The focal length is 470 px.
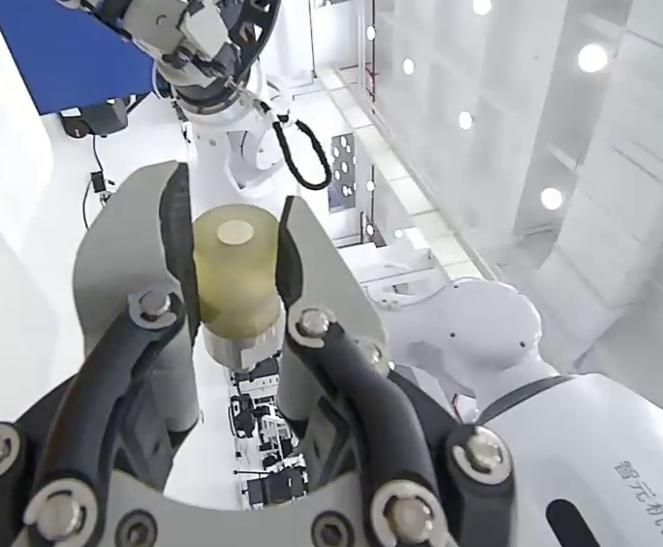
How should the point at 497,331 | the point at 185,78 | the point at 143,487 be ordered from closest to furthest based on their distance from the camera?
the point at 143,487 → the point at 185,78 → the point at 497,331

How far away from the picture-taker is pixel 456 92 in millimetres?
6105

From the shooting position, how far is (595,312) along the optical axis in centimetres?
503.4

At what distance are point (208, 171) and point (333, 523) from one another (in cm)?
42.6

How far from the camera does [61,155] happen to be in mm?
2090

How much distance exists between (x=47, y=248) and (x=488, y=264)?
18.276 feet

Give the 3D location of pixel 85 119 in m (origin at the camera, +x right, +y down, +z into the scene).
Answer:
(-1.254, -0.783, 2.131)

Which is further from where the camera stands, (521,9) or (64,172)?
(521,9)

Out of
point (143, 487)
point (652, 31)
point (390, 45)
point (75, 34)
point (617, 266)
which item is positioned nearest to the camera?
point (143, 487)

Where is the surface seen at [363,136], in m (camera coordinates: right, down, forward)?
(0.522, -2.200, 7.498)

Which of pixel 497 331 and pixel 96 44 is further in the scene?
pixel 96 44

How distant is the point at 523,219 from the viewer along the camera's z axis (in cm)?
583.5

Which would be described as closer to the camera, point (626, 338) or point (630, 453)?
point (630, 453)

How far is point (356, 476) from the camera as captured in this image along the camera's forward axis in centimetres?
7.2

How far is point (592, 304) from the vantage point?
16.453ft

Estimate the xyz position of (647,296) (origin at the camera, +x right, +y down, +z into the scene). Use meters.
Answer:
(2.775, 0.182, 4.670)

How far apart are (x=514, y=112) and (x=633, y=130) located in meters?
1.373

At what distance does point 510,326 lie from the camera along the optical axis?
1.864 ft

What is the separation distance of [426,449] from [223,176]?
0.413 m

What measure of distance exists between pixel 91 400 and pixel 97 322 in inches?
0.97

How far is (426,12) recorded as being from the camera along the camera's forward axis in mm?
6077

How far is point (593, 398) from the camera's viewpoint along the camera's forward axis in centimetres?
48.2
